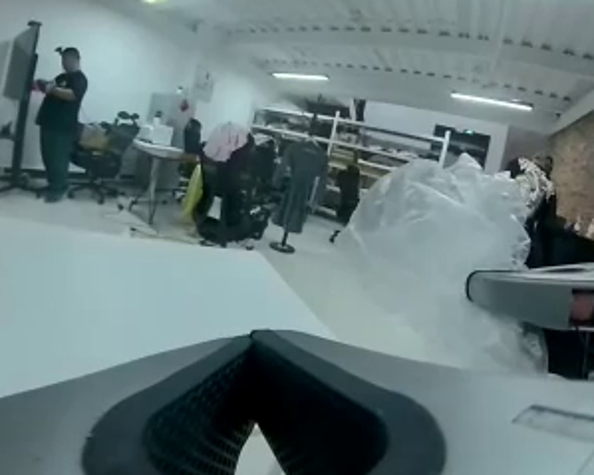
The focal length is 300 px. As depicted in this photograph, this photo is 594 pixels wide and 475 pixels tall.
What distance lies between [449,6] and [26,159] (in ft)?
16.097

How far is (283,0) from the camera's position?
9.148 ft

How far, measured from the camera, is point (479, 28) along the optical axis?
2.480 m

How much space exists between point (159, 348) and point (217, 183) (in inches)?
64.68

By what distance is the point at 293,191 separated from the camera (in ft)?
9.787

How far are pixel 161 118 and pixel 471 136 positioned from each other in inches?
196.50

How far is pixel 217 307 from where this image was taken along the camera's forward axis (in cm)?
61.3

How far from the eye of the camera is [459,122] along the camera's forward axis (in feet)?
15.290

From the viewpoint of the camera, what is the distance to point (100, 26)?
2548mm

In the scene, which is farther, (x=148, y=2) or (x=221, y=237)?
(x=148, y=2)

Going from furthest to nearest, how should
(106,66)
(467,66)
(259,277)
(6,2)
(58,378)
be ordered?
(467,66), (106,66), (6,2), (259,277), (58,378)

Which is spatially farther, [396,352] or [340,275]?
[340,275]

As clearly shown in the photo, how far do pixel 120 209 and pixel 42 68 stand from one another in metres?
1.929

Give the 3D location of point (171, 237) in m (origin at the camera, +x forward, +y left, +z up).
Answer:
(2.609, 1.132, -0.029)

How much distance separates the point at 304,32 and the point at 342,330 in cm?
370.3

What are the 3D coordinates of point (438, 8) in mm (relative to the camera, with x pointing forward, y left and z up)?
(2340, -1491, 2121)

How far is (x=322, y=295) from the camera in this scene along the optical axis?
2.469 meters

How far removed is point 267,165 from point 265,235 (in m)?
1.167

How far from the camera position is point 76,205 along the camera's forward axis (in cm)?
250.9

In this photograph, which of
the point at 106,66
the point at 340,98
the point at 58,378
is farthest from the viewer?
the point at 340,98

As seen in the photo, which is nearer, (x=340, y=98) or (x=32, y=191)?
(x=32, y=191)

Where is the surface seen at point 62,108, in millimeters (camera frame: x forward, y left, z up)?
(2150, 2241, 1170)

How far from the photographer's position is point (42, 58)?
2201mm
